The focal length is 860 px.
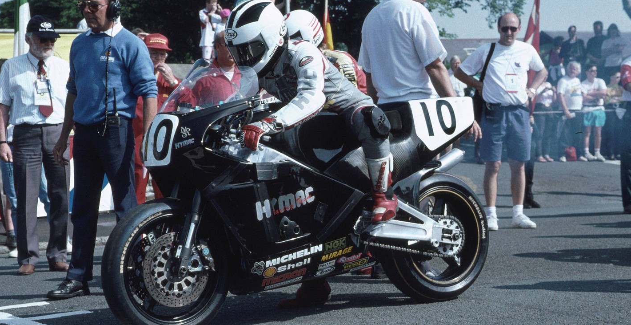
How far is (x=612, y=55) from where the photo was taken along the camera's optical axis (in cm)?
2212

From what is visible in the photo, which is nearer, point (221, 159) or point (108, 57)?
point (221, 159)

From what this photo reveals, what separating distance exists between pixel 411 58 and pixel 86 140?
233 centimetres

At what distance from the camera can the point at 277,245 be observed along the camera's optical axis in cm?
464

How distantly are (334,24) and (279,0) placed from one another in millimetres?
20622

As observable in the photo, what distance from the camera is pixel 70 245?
8943 mm

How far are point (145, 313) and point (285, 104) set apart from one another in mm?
1375

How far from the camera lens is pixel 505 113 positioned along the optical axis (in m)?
9.20

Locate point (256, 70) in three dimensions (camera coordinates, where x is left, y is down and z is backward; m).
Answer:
(0.33, -0.51, -4.78)

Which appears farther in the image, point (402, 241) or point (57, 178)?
point (57, 178)

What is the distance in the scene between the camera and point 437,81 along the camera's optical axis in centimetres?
595

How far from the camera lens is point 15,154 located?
735 cm

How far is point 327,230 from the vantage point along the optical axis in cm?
488

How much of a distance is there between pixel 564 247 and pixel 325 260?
3.72m

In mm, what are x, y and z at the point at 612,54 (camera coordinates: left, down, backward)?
(-7696, -2792, -22164)

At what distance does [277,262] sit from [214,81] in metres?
1.04

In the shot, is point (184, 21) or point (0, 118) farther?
point (184, 21)

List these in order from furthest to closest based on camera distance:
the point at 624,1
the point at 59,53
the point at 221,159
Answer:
the point at 624,1 > the point at 59,53 > the point at 221,159

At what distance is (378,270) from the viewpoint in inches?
250

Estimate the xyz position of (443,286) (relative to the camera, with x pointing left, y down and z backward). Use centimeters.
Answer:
(-80, 78, -538)

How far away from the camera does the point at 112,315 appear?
16.9 ft

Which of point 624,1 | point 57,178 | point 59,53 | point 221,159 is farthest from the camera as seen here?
point 624,1

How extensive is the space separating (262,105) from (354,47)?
34866 mm
